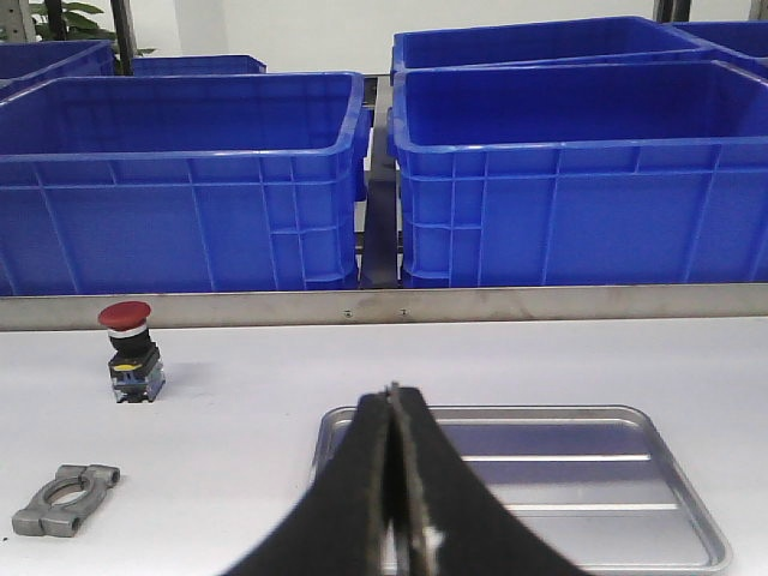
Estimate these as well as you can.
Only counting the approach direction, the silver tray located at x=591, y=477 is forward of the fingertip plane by 21.4 centimetres.
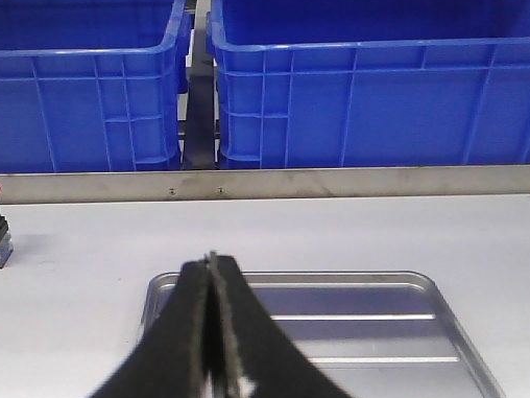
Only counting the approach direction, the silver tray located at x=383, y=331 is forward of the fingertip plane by 21.6 centimetres.
